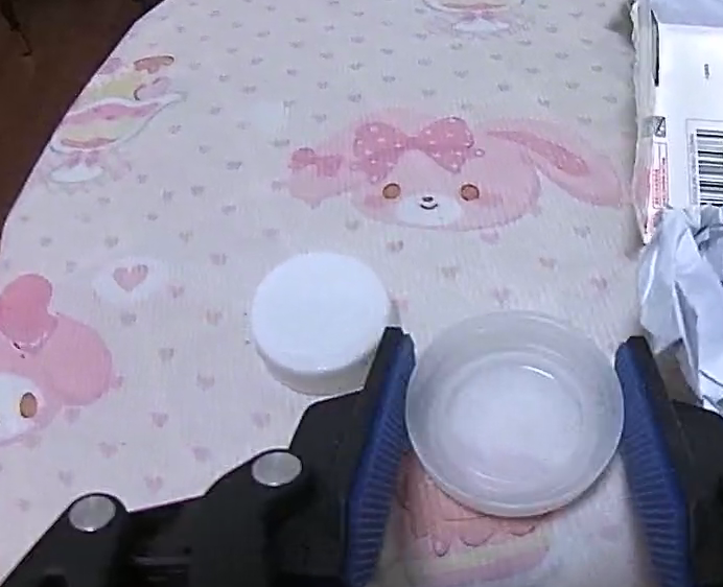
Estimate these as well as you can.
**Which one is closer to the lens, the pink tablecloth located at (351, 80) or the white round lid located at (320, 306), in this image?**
white round lid

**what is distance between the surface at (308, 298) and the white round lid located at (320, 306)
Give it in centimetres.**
0.3

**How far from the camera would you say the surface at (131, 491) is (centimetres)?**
12.5

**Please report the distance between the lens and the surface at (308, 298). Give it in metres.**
0.139

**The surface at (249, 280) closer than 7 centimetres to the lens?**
No

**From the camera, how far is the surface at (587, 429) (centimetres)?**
11.9

